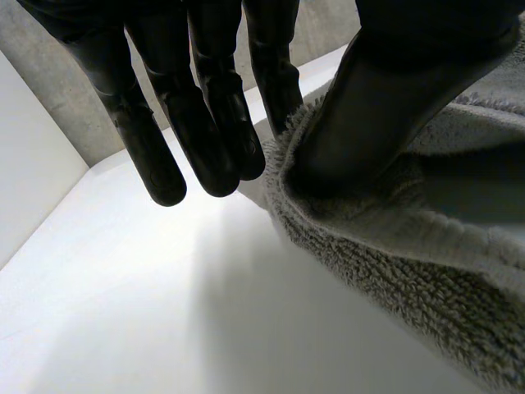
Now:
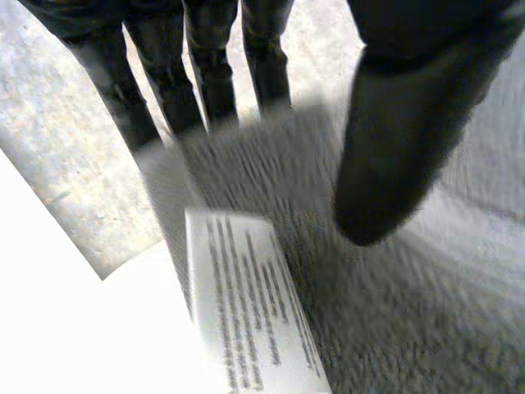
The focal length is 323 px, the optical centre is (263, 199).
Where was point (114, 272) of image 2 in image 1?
[98, 163]
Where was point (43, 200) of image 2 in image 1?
[46, 107]
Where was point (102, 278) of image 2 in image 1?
[90, 166]
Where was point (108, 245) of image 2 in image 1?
[93, 144]
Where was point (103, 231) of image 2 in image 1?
[90, 134]
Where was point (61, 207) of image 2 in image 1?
[59, 114]
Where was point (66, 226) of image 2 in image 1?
[63, 128]
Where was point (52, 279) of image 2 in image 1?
[56, 162]
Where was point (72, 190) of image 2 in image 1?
[66, 102]
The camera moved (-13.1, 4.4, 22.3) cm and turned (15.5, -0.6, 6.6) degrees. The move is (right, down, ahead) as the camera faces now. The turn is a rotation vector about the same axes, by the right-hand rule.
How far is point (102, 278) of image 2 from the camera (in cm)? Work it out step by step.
In image 1: (90, 166)
Lens distortion: small
Corrected for the turn = (90, 166) rotated by (-15.5, 0.6, -6.6) degrees = (94, 274)
Shift in x = 94 − 102 = -8 px, too small to triangulate
Depth ≈ 49.1 cm
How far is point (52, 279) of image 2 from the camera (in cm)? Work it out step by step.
In image 1: (56, 162)
Lens distortion: small
Corrected for the turn = (56, 162) rotated by (-15.5, 0.6, -6.6) degrees = (60, 274)
Shift in x = 60 − 52 = 8 px, too small to triangulate
Depth ≈ 39.0 cm
